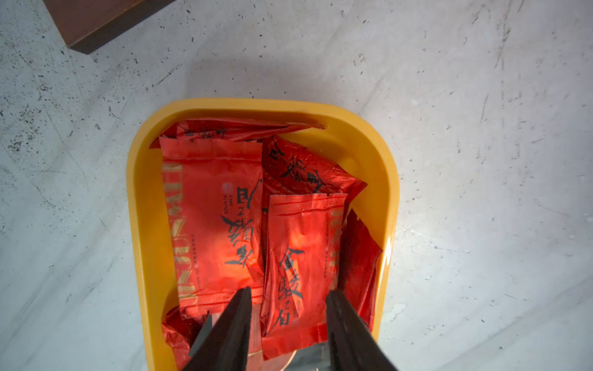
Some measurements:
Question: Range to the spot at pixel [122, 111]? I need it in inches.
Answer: approx. 7.4in

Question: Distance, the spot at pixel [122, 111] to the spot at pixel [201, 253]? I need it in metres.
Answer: approx. 0.153m

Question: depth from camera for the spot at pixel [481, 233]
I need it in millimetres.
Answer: approx. 183mm

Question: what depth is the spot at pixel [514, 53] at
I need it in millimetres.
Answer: approx. 155mm

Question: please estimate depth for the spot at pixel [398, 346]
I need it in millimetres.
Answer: approx. 213mm

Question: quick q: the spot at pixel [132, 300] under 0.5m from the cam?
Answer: yes

